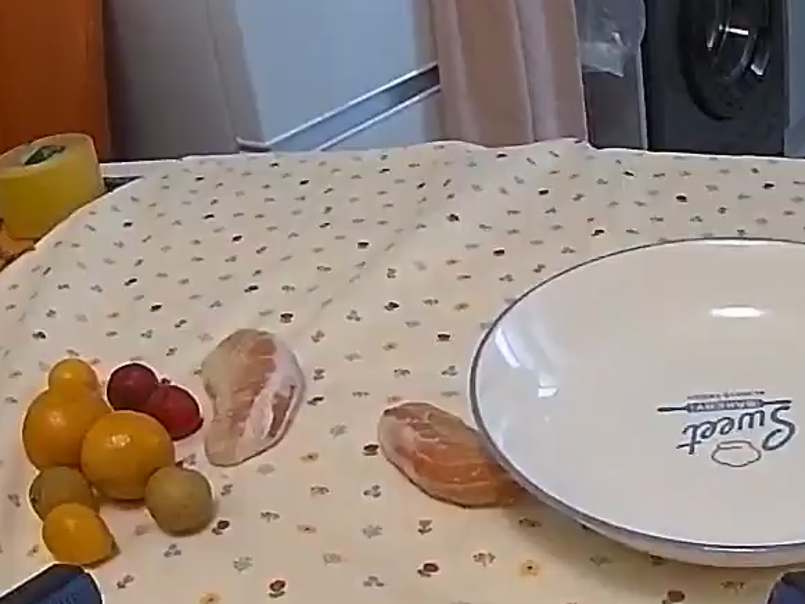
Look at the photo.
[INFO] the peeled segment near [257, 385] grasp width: 4.4 cm
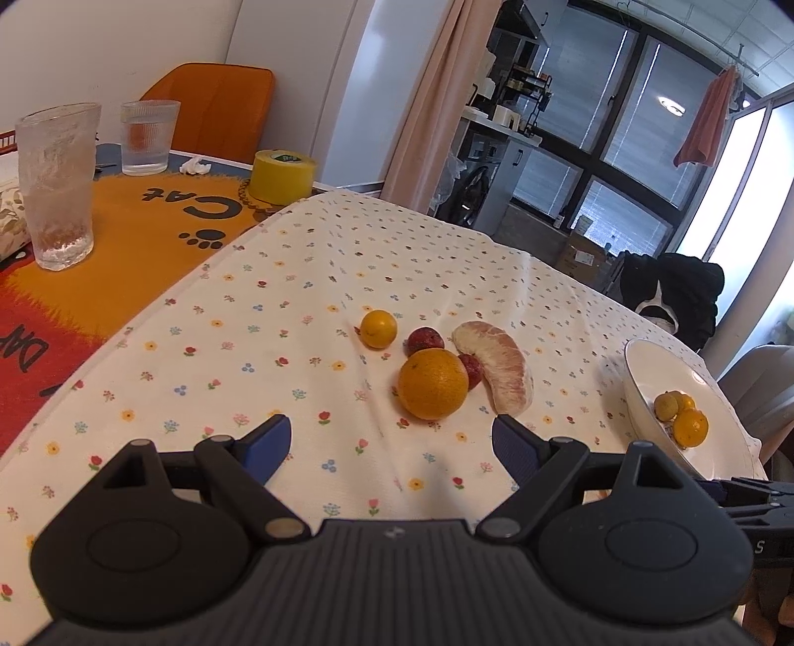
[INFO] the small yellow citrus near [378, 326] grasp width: 2.5 cm
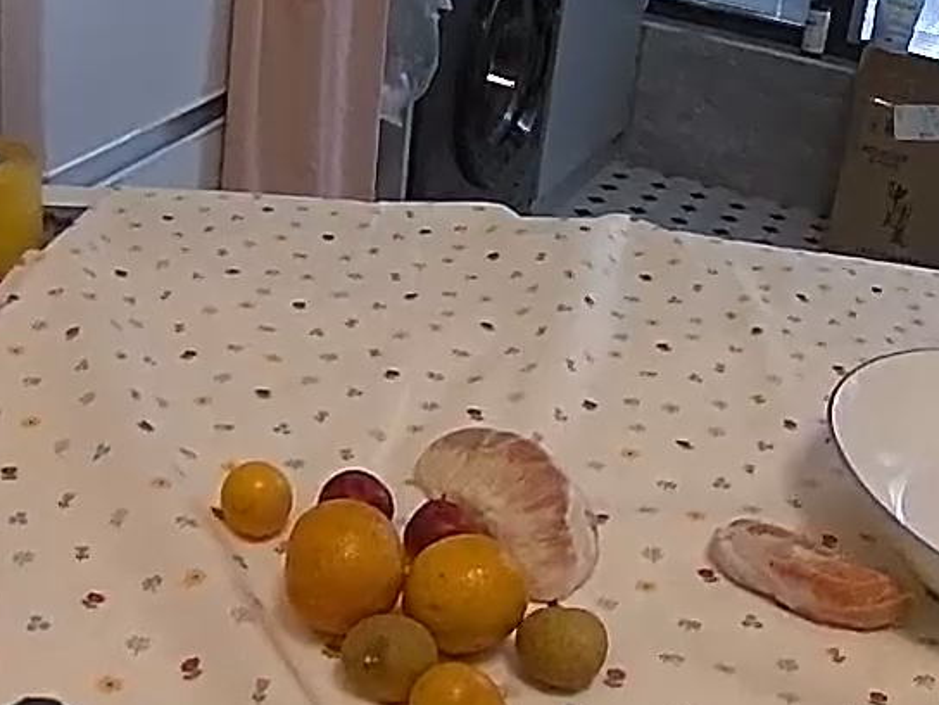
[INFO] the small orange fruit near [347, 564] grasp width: 3.9 cm
